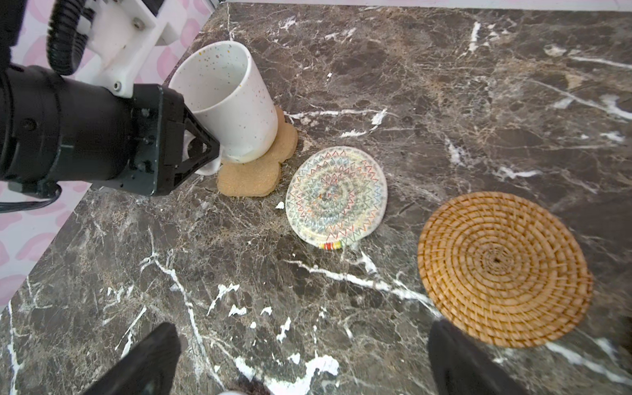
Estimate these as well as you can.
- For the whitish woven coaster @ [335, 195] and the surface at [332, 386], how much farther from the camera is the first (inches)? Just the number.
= 2.0
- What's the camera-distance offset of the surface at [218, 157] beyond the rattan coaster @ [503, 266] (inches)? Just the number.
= 2.0
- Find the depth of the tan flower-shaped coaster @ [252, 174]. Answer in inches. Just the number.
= 12.8
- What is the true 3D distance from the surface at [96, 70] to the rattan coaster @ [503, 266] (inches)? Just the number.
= 12.3
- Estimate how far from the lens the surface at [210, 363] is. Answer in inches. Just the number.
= 10.6
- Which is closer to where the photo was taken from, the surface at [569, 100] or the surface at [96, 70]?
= surface at [96, 70]
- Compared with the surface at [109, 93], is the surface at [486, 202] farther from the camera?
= Yes
